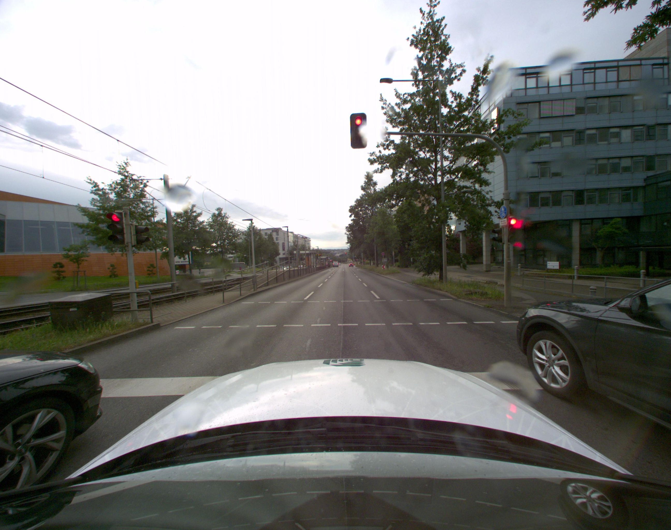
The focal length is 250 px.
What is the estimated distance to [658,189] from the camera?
89.2 feet

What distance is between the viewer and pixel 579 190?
28720mm

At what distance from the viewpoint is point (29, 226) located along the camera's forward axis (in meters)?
39.9

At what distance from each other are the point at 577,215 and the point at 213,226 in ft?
190

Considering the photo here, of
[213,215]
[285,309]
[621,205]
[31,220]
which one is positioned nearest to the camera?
[285,309]

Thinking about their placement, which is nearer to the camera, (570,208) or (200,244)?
(570,208)

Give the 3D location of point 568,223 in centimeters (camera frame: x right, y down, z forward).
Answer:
(2686, -464, 2953)

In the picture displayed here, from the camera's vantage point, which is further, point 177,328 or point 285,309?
point 285,309

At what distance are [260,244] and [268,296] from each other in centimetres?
6398

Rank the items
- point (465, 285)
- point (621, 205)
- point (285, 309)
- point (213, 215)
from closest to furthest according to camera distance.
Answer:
1. point (285, 309)
2. point (465, 285)
3. point (621, 205)
4. point (213, 215)

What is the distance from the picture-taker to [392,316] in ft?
24.1

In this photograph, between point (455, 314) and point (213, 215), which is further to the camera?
point (213, 215)

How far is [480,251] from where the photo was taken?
54017mm

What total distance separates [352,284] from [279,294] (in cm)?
676

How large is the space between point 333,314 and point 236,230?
51912mm

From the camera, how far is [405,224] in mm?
48132

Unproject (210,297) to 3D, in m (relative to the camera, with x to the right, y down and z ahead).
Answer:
(-6.41, 1.65, 12.40)

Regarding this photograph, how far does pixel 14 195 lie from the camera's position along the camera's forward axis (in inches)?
1818

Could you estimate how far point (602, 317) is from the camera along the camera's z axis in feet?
7.71

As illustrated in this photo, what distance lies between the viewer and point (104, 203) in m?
29.5

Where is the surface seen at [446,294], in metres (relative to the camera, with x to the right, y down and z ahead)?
(4.96, 1.42, 11.76)

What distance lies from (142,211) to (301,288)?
89.0 feet

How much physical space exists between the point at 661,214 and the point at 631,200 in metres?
4.21
